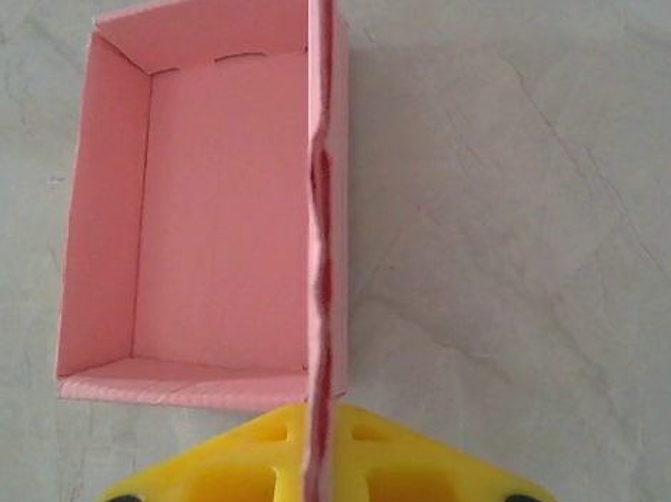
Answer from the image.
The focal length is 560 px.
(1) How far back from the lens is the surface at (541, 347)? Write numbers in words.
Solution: twenty-one centimetres
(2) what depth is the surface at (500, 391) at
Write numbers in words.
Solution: twenty-one centimetres
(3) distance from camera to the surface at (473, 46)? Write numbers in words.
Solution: twenty-three centimetres
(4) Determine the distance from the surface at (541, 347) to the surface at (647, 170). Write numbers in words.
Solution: eight centimetres
